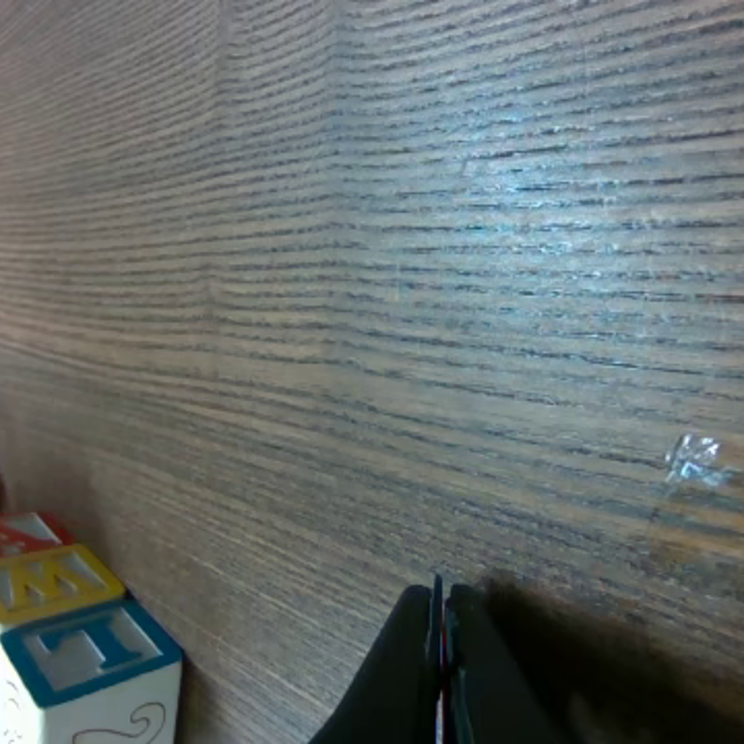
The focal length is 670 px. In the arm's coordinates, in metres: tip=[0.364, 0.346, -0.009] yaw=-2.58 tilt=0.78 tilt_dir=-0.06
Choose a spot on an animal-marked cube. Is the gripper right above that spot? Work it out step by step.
Animal-marked cube: at (89, 678)
Spot straight below the gripper: (465, 607)
Gap right in the picture: about -0.087 m
Gap up in the picture: about -0.031 m
Picture right, in the arm's axes = (cos(yaw), sin(yaw)) = (cos(-2.58), sin(-2.58)) = (-0.846, -0.533)
Picture up, in the arm's axes = (-sin(yaw), cos(yaw)) = (0.533, -0.846)
Move = gap right * picture right + gap up * picture up = -0.087 * (-0.846, -0.533) + (-0.031) * (0.533, -0.846) = (0.057, 0.073) m
Target = tip + move = (0.364, 0.346) + (0.057, 0.073) = (0.421, 0.419) m
Distance to move = sqrt(0.057^2 + 0.073^2) = 0.093 m
Lined up (within 0.02 m)? 0.093 >= 0.02, so no
